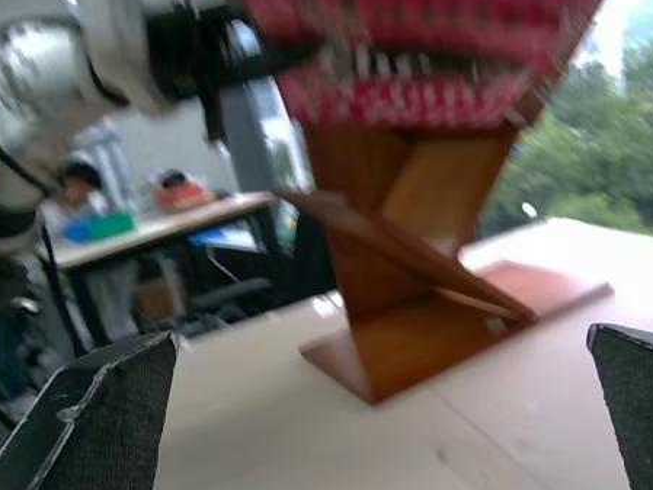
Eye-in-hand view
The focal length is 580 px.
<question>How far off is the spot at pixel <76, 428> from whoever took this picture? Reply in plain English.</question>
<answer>Seen from the camera, the spot at pixel <76, 428> lies at a depth of 65 millimetres.</answer>
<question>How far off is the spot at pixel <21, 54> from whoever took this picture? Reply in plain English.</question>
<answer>Seen from the camera, the spot at pixel <21, 54> lies at a depth of 354 millimetres.</answer>
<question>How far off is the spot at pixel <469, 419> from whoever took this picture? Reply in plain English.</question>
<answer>Seen from the camera, the spot at pixel <469, 419> lies at a depth of 400 millimetres.</answer>
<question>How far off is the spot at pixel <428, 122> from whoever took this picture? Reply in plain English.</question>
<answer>Seen from the camera, the spot at pixel <428, 122> lies at a depth of 444 millimetres.</answer>
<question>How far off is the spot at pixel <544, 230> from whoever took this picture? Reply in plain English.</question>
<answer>Seen from the camera, the spot at pixel <544, 230> lies at a depth of 727 millimetres.</answer>
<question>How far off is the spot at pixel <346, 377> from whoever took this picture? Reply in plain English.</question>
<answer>Seen from the camera, the spot at pixel <346, 377> lies at a depth of 490 millimetres.</answer>
